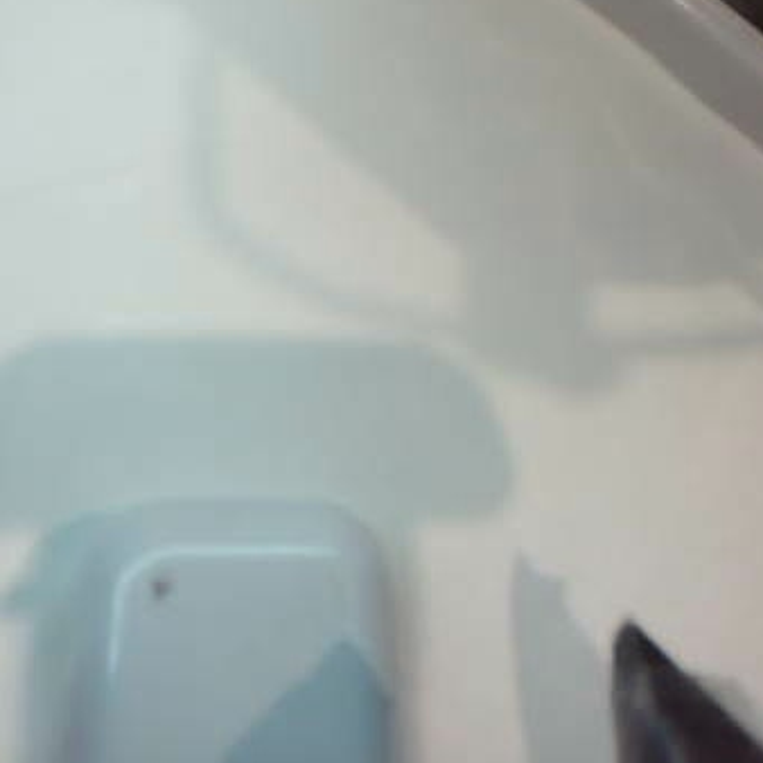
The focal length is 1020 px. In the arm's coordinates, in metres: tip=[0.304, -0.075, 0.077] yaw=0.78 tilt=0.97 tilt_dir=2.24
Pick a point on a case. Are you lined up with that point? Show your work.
Case: at (222, 642)
Going straight down, the gripper lands at: (182, 692)
Offset right in the image ≈ 0.005 m
Offset up in the image ≈ 0.006 m
Image right, in the arm's axes = (cos(yaw), sin(yaw)) = (cos(0.78), sin(0.78)) = (0.711, 0.703)
Image up, in the arm's axes = (-sin(yaw), cos(yaw)) = (-0.703, 0.711)
Move = offset right × image right + offset up × image up = 0.005 × (0.711, 0.703) + 0.006 × (-0.703, 0.711) = (-0.001, 0.008) m
Target = tip + move = (0.304, -0.075) + (-0.001, 0.008) = (0.303, -0.067) m
Length of the move = √((-0.001)² + 0.008²) = 0.008 m
Lined up (within 0.02 m)? 0.008 < 0.02, so yes
